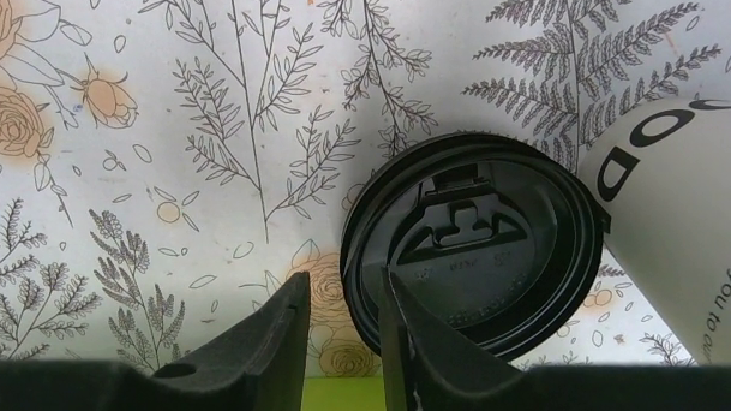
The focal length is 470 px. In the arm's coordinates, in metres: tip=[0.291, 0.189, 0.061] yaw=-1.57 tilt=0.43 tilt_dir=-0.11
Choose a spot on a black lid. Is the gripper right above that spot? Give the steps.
Black lid: at (489, 231)
Spot straight below the gripper: (340, 247)
Offset right in the image: about 0.054 m
Offset up in the image: about 0.004 m
Image right, in the arm's axes = (cos(yaw), sin(yaw)) = (cos(-1.57), sin(-1.57)) = (0.001, -1.000)
Image up, in the arm's axes = (-sin(yaw), cos(yaw)) = (1.000, 0.001)
Move = offset right * image right + offset up * image up = 0.054 * (0.001, -1.000) + 0.004 * (1.000, 0.001) = (0.004, -0.054) m
New position = tip + move = (0.291, 0.189) + (0.004, -0.054) = (0.295, 0.135) m
Distance to move = sqrt(0.004^2 + (-0.054)^2) = 0.054 m
Lined up (within 0.02 m)? 0.054 >= 0.02, so no
